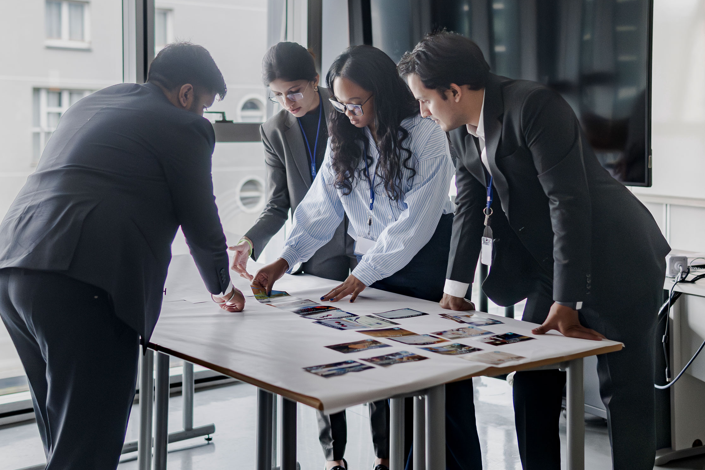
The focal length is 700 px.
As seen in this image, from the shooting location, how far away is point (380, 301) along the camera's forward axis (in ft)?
6.90

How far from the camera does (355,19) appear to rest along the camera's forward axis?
12.2 feet

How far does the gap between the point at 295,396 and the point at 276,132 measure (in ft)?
4.71

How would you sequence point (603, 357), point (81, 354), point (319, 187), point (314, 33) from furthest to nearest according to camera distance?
point (314, 33)
point (319, 187)
point (603, 357)
point (81, 354)

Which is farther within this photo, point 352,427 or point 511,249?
point 352,427

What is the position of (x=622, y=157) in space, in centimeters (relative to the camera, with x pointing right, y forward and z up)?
(121, 311, 35)

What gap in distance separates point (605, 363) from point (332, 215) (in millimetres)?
987

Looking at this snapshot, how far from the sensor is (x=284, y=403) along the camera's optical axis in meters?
1.51

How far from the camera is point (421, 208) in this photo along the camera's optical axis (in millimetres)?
2043

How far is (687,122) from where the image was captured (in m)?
3.93

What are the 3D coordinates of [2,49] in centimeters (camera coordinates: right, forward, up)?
(-154, 305, 82)

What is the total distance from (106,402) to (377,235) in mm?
1003

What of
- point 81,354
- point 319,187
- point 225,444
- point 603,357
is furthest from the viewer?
point 225,444

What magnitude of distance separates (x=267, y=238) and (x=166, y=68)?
3.13 feet

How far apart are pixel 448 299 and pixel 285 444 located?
68 cm

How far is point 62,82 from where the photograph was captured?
3.20 meters

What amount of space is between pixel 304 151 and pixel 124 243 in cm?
113

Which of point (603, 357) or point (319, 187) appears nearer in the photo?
point (603, 357)

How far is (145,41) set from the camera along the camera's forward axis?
3227mm

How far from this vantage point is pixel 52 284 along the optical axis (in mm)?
1452

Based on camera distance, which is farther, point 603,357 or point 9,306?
point 603,357

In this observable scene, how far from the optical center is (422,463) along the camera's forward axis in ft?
5.47

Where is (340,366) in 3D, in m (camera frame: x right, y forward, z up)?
(-0.03, 1.46, -0.28)
